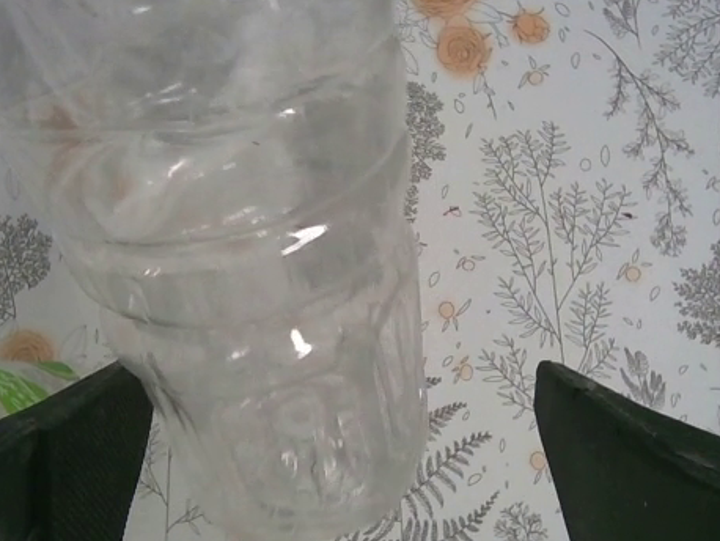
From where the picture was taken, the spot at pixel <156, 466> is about 329 millimetres away.
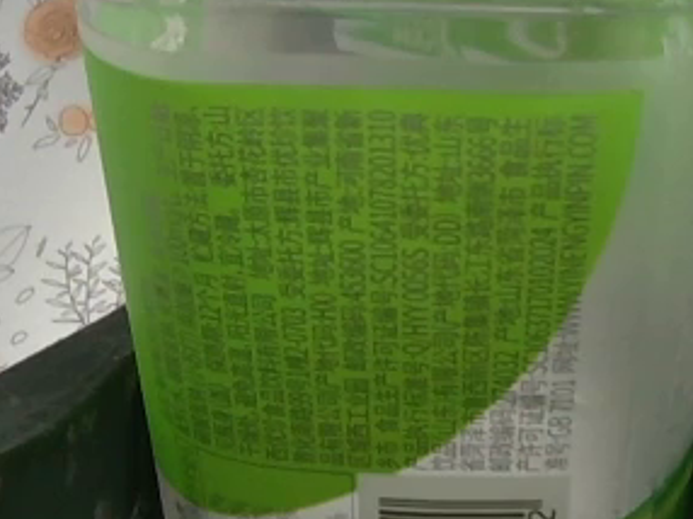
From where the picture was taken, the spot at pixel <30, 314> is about 365 millimetres away.
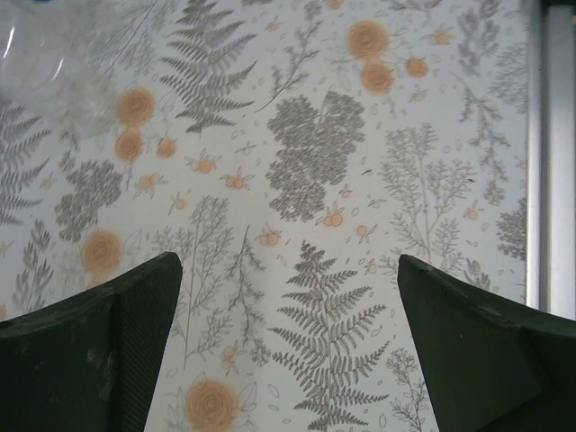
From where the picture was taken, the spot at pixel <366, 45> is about 339 millimetres away.
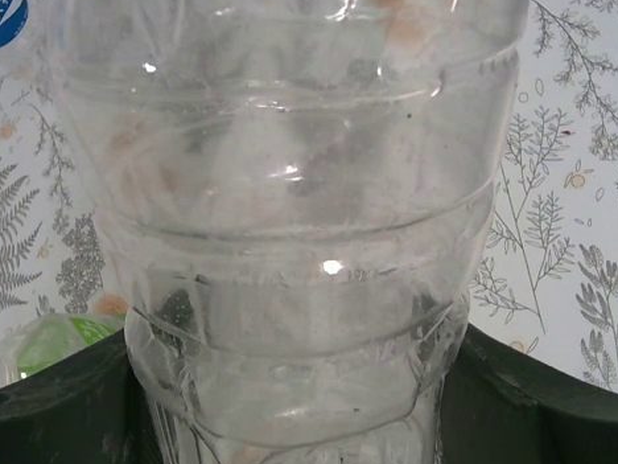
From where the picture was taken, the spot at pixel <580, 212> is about 309 millimetres away.
